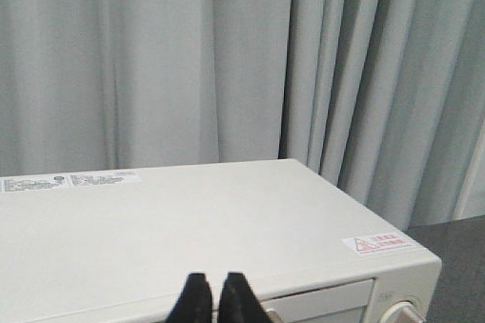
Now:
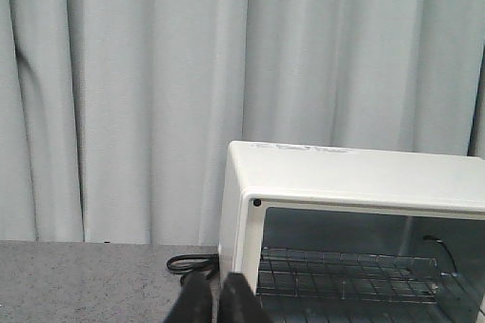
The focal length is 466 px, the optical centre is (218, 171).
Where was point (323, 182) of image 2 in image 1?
[58, 281]
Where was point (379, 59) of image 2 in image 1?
[160, 29]
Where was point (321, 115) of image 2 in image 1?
[89, 112]
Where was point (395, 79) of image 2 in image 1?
[185, 57]
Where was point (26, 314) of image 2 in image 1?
out of view
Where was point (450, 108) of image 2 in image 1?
[255, 89]
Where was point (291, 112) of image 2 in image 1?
[37, 114]
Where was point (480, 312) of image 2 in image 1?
out of view
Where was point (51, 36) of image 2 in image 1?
out of view
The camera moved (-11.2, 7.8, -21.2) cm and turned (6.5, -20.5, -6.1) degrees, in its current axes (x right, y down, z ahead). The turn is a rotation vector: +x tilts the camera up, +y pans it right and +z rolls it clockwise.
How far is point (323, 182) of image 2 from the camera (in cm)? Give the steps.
In image 1: (58, 281)
Lens distortion: small
Corrected for the turn = (58, 281) rotated by (-6.5, 20.5, 6.1) degrees = (215, 322)
Disparity in y = 322 - 182 = 140 px
Pixels from centre = 322 - 171 = 151 px
Depth = (focal length * move down - pixels from centre * move ahead) / disparity = (466 * 7.8 - 151 * (-21.2)) / 140 = (3634.8 - (-3201.2)) / 140 = 6836 / 140 = 48.8 cm
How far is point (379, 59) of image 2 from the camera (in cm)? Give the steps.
In image 1: (160, 29)
Lens distortion: small
Corrected for the turn = (160, 29) rotated by (-6.5, 20.5, 6.1) degrees = (341, 86)
Disparity in x = 341 - 379 = -38 px
Pixels from centre = 341 - 218 = 123 px
Depth = (focal length * move right - pixels from centre * move ahead) / disparity = (466 * (-11.2) - 123 * (-21.2)) / (-38) = (-5219.2 - (-2607.6)) / (-38) = -2611.6 / (-38) = 68.7 cm
